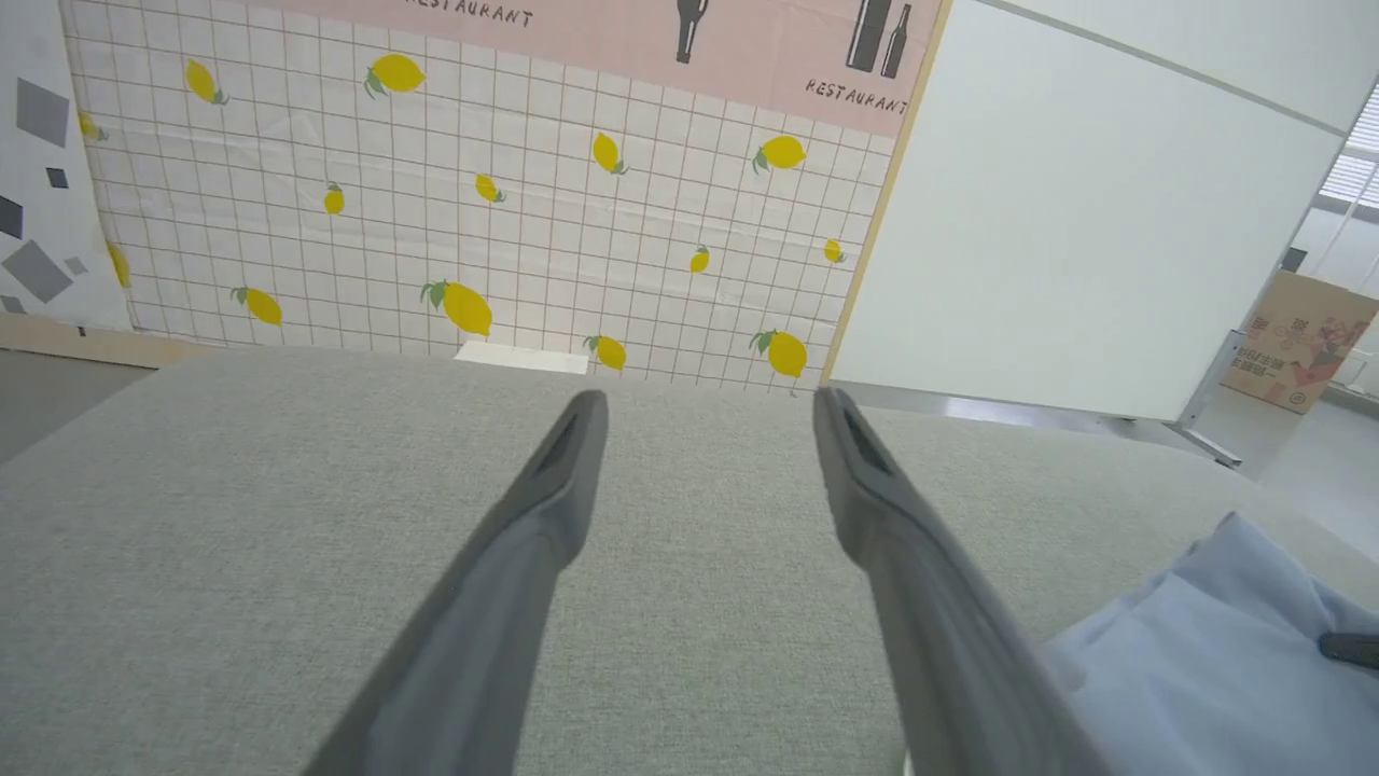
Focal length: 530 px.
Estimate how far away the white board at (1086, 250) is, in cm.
116.6
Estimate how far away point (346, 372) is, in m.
0.408
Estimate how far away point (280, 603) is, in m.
0.223
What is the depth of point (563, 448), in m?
0.093
